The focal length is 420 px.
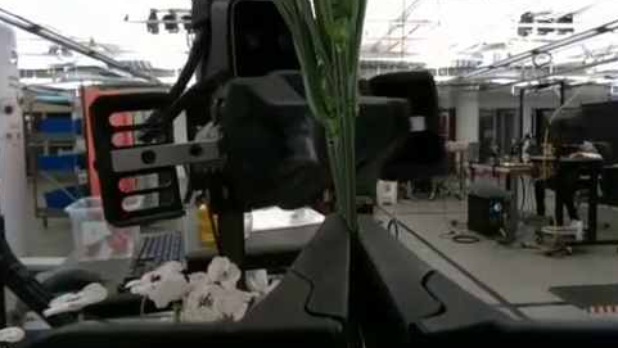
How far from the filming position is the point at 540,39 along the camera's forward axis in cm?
484.4

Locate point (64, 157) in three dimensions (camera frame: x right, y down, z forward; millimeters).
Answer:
(-2920, -199, 4910)

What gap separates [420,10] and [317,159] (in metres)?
5.135

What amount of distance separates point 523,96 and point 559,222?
1611 mm

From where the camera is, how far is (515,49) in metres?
4.984

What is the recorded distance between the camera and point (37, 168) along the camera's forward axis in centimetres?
484.5

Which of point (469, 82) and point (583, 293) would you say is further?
point (469, 82)

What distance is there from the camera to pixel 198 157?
185mm

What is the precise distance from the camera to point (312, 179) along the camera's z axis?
0.612 feet

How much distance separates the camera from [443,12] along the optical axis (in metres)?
4.775

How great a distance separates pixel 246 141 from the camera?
0.603ft

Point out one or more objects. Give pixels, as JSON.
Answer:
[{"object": "green stem", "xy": [341, 89]}]

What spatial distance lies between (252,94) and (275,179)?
0.128 feet

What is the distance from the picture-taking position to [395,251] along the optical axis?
81 millimetres

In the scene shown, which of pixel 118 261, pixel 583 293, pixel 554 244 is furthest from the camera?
pixel 554 244

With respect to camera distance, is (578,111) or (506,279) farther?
(578,111)

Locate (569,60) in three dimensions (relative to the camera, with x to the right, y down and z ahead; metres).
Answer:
(3.134, -1.359, 4.902)

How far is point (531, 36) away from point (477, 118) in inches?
45.04
